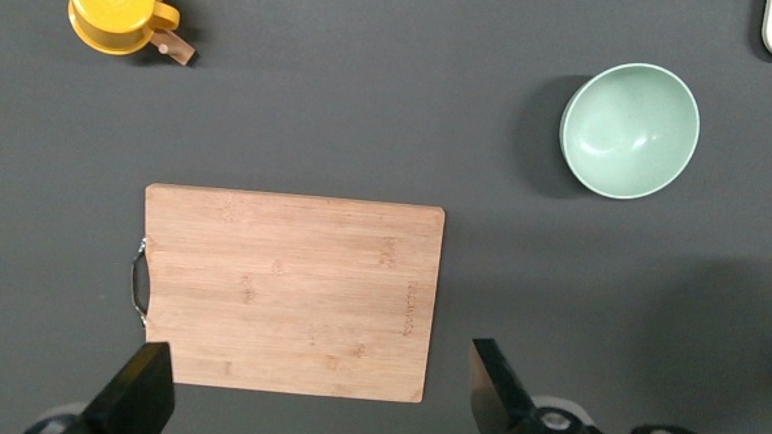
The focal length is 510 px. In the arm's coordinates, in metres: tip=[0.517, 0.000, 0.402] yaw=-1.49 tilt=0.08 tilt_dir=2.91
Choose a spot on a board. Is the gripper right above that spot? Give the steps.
Board: pixel (292, 292)
Where the gripper would land: (355, 175)
Gap right in the picture ≈ -0.073 m
Gap up in the picture ≈ -0.133 m
Picture right, in the arm's axes = (cos(yaw), sin(yaw)) = (cos(-1.49), sin(-1.49)) = (0.081, -0.997)
Picture up, in the arm's axes = (-sin(yaw), cos(yaw)) = (0.997, 0.081)
Move = gap right × picture right + gap up × picture up = -0.073 × (0.081, -0.997) + (-0.133) × (0.997, 0.081) = (-0.139, 0.062) m
New position = tip + move = (0.517, 0.000) + (-0.139, 0.062) = (0.378, 0.062) m
Distance to move = √((-0.139)² + 0.062²) = 0.152 m
Lined up (within 0.02 m)? 0.152 ≥ 0.02, so no
